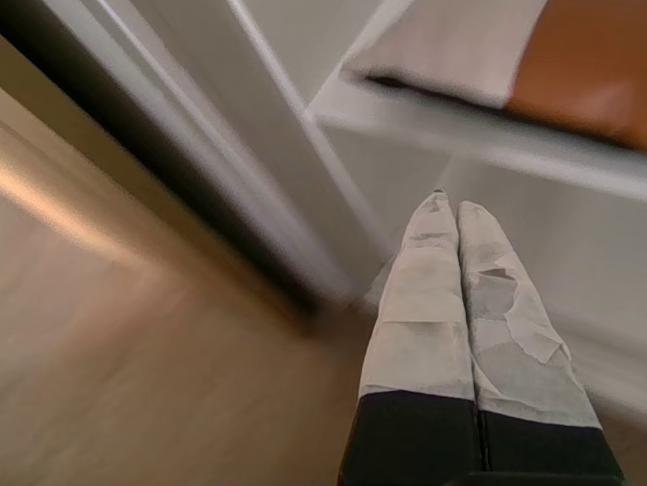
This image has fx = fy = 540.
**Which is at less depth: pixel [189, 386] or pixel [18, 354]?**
pixel [189, 386]

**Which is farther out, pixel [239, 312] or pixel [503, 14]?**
pixel [239, 312]

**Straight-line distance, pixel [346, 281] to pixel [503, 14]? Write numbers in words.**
two feet

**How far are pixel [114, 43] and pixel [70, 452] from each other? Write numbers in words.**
four feet

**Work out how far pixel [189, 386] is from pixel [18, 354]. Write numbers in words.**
two feet

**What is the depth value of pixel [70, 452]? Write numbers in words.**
four feet

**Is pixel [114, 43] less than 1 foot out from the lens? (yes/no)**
no

